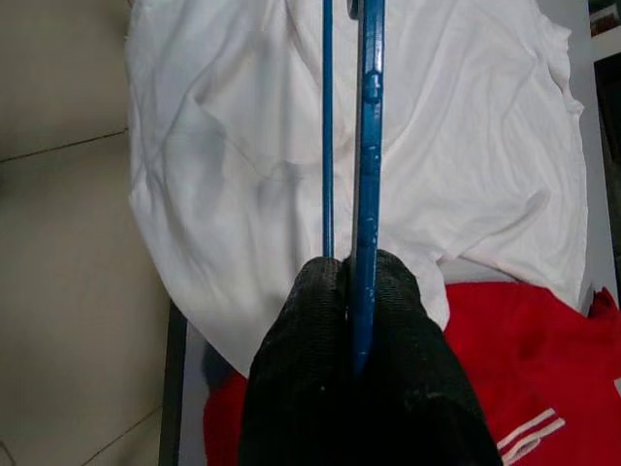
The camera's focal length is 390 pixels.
Point [70, 41] is how far from point [302, 158]?
a: 605 millimetres
b: 934 millimetres
b
what is the distance from camera to point [302, 158] minus the distance to point [337, 260]
a: 239 millimetres
b: 95 millimetres
c: 379 millimetres
d: 151 millimetres
b
How far is point [579, 228] away from point [510, 449]?
a: 386 millimetres
b: 826 millimetres
a
whats closer to the camera point [510, 449] or point [591, 362]
a: point [591, 362]
b: point [510, 449]
b
Which sits in front relative to the camera, point [579, 228] or point [257, 302]?
a: point [257, 302]
b: point [579, 228]
a
Let me know whether point [70, 41] is farther from the camera than 1700 millimetres.
a: Yes
b: No
b
I want to know how far point [337, 260] is from point [591, 362].
a: 393 millimetres
b: 264 millimetres
a
